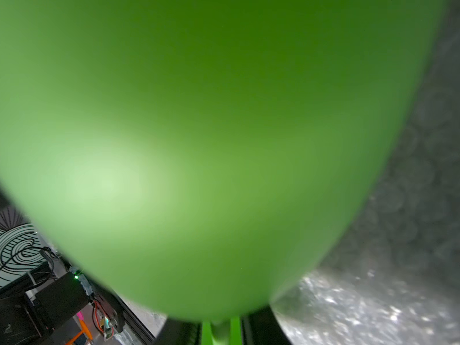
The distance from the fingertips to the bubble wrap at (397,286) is 7.3cm.
